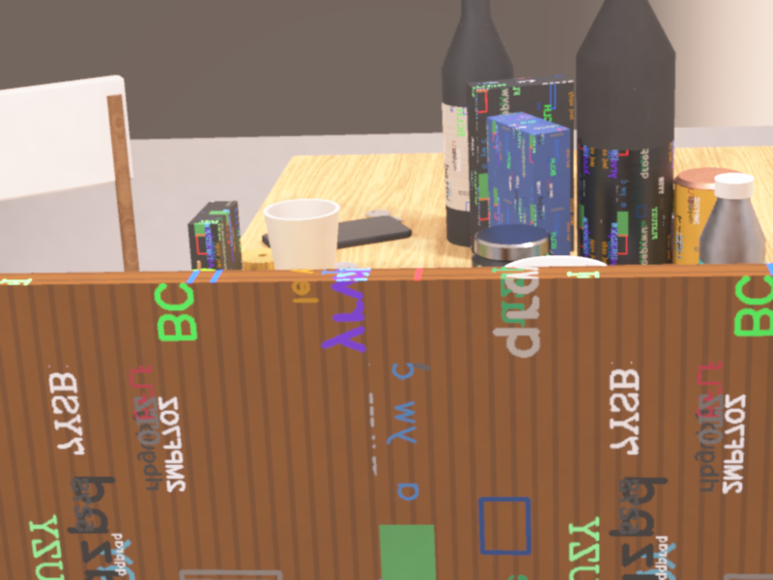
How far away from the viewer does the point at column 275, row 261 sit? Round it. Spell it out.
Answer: one hundred forty-six centimetres
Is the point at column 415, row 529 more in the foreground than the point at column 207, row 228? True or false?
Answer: true
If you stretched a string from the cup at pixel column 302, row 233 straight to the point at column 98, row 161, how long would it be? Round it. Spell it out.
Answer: one hundred thirty-four centimetres
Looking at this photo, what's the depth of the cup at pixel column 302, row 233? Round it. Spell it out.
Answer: one hundred forty-three centimetres
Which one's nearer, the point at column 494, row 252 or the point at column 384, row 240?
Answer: the point at column 494, row 252
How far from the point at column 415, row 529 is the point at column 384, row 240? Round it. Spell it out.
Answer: eighty-three centimetres
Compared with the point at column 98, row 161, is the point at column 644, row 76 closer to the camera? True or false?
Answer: true
